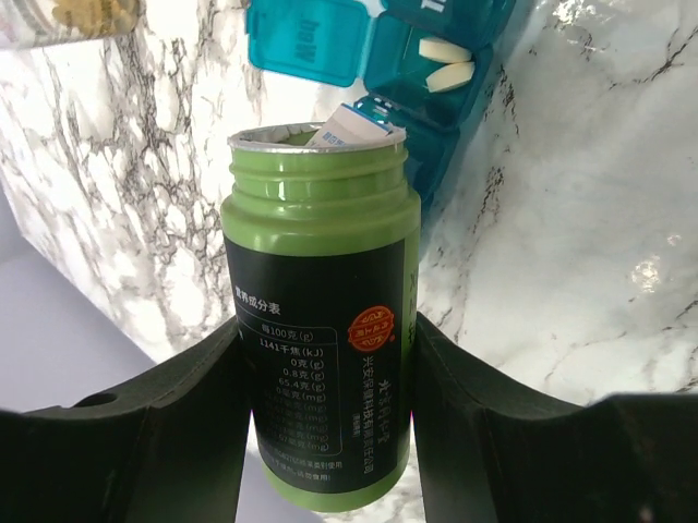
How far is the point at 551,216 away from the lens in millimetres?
159

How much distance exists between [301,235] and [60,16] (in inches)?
8.34

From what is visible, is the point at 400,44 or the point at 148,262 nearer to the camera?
the point at 400,44

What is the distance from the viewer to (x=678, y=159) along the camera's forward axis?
12.8 cm

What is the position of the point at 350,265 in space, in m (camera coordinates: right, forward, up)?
(0.000, 0.091, 0.000)

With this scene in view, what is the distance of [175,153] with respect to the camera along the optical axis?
0.282 m

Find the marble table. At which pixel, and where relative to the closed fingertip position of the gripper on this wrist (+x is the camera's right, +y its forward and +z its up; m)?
[577, 240], offset (0.090, 0.009, 0.029)

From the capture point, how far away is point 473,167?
167mm

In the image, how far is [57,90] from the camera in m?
0.334

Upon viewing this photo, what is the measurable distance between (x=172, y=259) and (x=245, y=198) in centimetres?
30.0

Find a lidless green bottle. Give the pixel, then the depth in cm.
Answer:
[321, 317], 9.5 cm

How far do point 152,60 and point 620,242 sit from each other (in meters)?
0.259

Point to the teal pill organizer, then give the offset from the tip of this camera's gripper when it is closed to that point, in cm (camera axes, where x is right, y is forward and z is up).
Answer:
(434, 153), offset (3.5, 0.0, 5.8)

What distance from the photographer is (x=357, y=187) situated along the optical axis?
90mm

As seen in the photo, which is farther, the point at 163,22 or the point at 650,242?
the point at 163,22

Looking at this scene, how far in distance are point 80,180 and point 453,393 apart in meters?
0.430

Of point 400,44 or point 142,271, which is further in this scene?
point 142,271

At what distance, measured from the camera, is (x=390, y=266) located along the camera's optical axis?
97 mm

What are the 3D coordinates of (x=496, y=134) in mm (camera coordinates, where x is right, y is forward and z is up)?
(53, 156, 48)

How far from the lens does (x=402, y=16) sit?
0.130m
